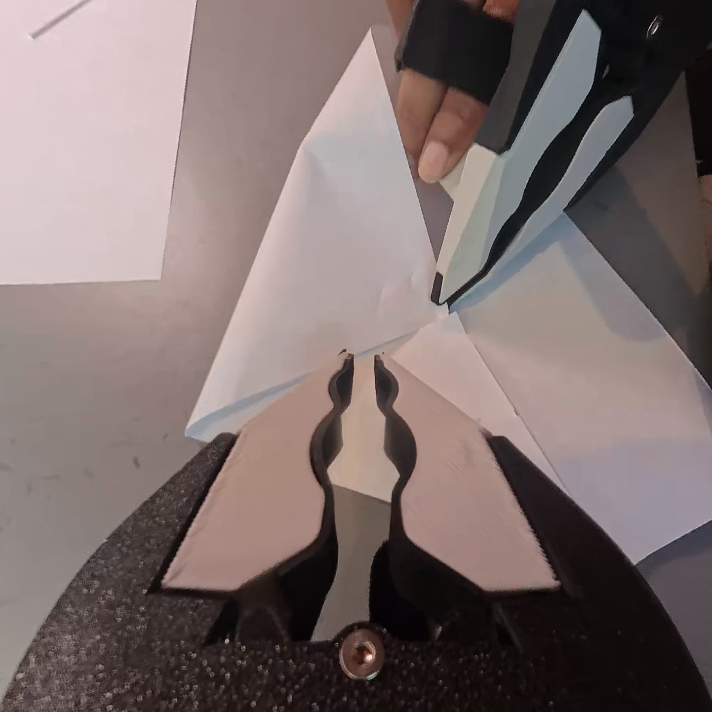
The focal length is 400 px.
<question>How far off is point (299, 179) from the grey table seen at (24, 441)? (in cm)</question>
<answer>~18.8 cm.</answer>
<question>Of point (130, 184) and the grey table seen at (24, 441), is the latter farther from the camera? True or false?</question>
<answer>False.</answer>
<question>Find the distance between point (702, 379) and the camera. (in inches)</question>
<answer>~6.9 in.</answer>
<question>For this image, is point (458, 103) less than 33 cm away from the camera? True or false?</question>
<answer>True.</answer>
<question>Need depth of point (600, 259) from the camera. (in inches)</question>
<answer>~7.9 in.</answer>
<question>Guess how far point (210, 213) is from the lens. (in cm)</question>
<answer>~22.7 cm.</answer>
